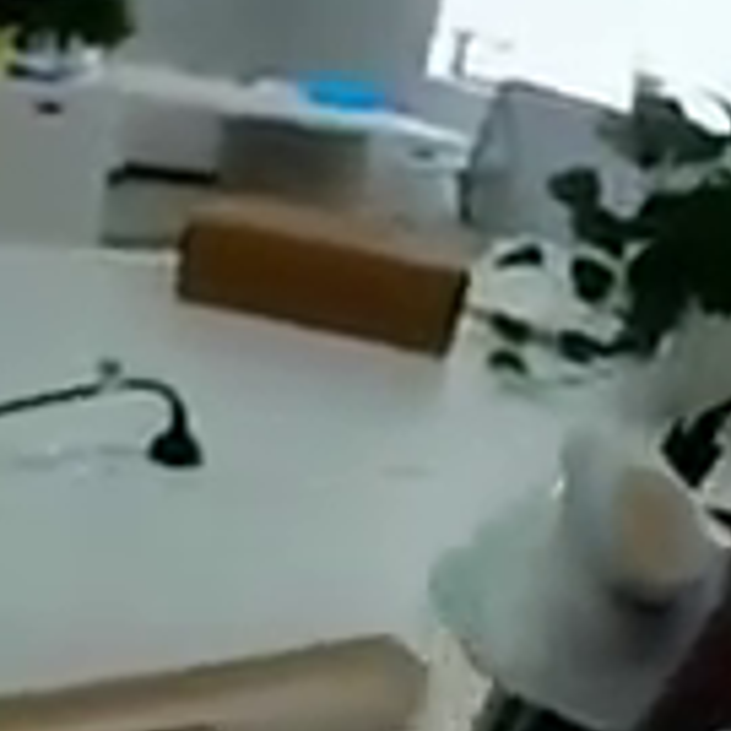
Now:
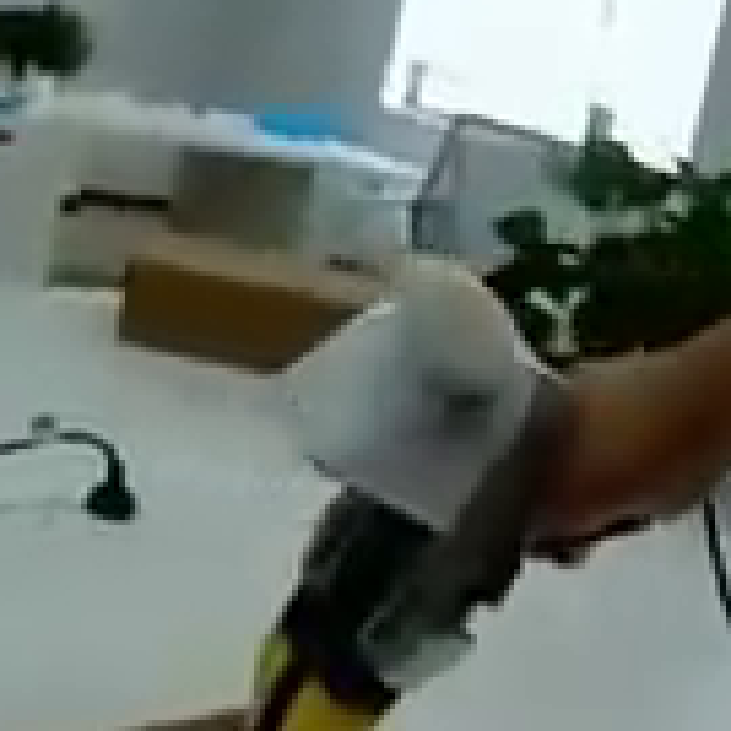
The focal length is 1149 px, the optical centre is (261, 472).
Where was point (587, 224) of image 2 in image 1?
[641, 181]
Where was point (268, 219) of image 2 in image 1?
[320, 185]
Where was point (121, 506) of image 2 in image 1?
[185, 453]
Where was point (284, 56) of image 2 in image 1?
[330, 26]
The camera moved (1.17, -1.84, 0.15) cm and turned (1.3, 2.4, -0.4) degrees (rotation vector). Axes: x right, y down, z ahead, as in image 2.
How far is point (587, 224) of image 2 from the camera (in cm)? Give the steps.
Match in image 1: (641, 181)
Lens distortion: too large to triangulate
Depth ≈ 116.3 cm
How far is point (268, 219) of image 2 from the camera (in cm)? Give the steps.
Match in image 1: (320, 185)
Lens distortion: too large to triangulate
Depth ≈ 367.6 cm
